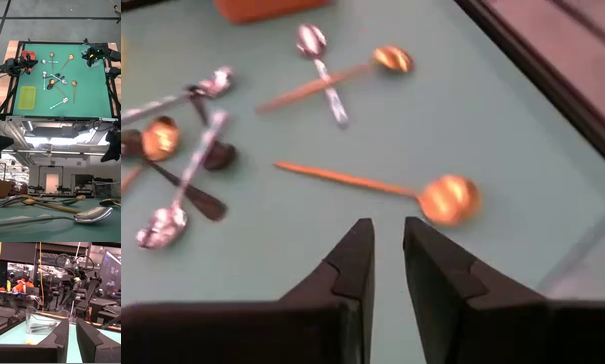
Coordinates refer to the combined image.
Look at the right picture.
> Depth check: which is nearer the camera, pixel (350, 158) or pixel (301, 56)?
pixel (350, 158)
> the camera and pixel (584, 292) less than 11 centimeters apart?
no
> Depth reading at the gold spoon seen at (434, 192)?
30.1 centimeters
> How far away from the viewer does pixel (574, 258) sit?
27.3 centimeters
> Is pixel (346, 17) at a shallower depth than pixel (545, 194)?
no
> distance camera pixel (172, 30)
50.1 centimeters
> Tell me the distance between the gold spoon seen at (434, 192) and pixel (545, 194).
10.2 centimeters
